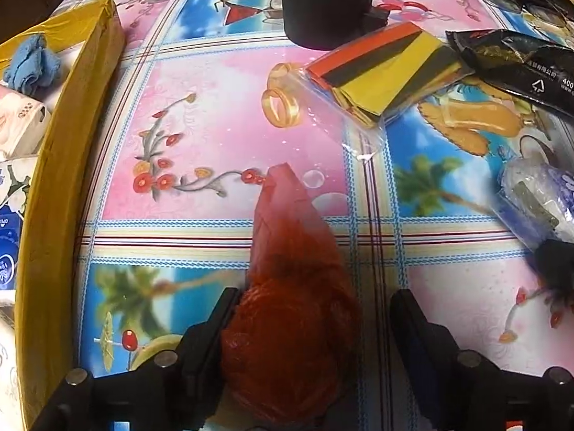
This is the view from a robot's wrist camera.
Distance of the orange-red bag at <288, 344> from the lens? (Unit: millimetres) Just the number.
84

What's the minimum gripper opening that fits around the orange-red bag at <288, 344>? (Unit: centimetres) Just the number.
3.5

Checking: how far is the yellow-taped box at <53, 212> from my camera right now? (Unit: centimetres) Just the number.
11.3

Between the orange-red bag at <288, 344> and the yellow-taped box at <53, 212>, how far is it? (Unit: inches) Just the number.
4.9

